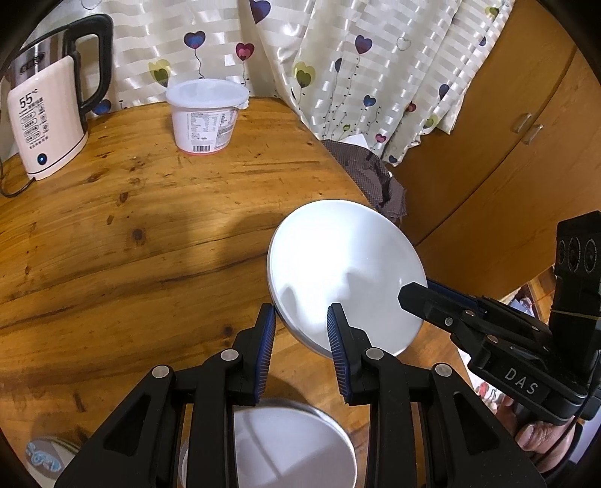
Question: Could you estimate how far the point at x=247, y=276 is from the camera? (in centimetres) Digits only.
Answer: 22.1

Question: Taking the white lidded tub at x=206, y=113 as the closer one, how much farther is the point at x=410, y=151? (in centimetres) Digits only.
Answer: 58.3

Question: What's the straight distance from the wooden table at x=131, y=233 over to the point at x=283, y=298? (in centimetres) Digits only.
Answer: 19.3

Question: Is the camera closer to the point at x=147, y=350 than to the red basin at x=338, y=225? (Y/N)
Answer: no red basin in view

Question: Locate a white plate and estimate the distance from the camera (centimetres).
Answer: x=343, y=274, 16.9 cm

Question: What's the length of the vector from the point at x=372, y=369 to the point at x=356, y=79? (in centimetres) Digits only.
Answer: 78.9

